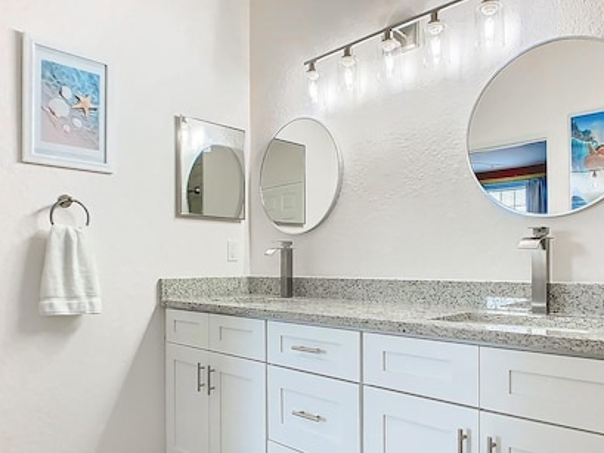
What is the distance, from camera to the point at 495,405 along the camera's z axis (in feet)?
3.73

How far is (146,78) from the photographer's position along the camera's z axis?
230 centimetres

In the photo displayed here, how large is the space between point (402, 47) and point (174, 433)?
1966 millimetres

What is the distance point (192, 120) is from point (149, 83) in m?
0.26

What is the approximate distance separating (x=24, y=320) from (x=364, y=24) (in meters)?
1.89

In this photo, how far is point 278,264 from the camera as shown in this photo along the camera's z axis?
8.20 feet

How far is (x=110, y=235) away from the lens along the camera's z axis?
2.11 metres

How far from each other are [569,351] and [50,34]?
215cm

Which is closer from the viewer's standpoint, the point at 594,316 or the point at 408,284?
the point at 594,316

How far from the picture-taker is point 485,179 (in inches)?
68.9

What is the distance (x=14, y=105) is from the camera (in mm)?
1894

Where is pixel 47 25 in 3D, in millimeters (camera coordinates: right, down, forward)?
(-1015, -795, 2013)

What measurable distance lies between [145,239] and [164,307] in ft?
1.10

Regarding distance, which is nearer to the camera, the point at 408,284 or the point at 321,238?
the point at 408,284

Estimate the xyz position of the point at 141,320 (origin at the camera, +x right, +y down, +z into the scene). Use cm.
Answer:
(-74, 44, 220)

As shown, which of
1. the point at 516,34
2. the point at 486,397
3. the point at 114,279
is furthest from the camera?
the point at 114,279

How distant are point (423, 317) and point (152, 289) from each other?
1347mm

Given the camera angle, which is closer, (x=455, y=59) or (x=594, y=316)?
(x=594, y=316)

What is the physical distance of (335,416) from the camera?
148cm

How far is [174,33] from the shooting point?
7.97 feet

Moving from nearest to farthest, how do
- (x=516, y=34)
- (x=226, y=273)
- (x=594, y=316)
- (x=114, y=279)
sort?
(x=594, y=316), (x=516, y=34), (x=114, y=279), (x=226, y=273)

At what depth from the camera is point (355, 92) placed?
2219 millimetres

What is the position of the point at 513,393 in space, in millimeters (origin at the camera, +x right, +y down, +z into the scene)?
(509, 403, 1113)
